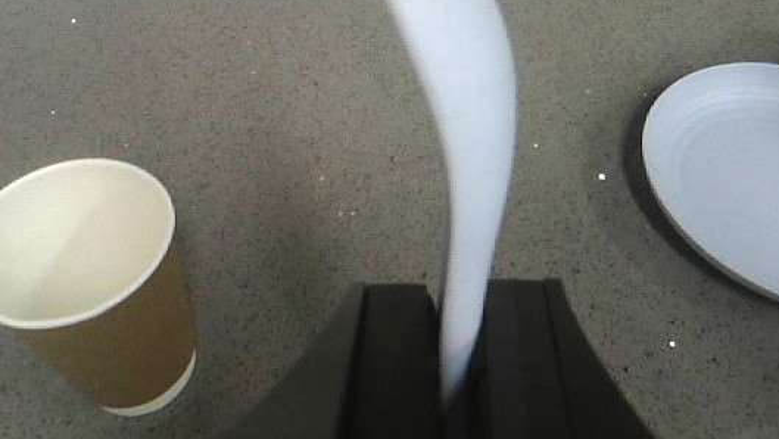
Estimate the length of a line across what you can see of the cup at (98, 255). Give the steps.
Actual size ≈ 12.5 cm
Endpoints: (98, 159), (98, 402)
Size in the image = 402 − 159 = 243 px
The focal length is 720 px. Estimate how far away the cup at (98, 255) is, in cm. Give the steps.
Depth = focal length × actual size / size in the image = 720 × 12.5 / 243 = 37.0 cm
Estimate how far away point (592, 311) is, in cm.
45.9
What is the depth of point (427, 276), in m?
0.467
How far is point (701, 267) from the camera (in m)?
0.487
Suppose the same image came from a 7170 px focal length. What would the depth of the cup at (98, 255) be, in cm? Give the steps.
Depth = focal length × actual size / size in the image = 7170 × 12.5 / 243 = 368.8 cm
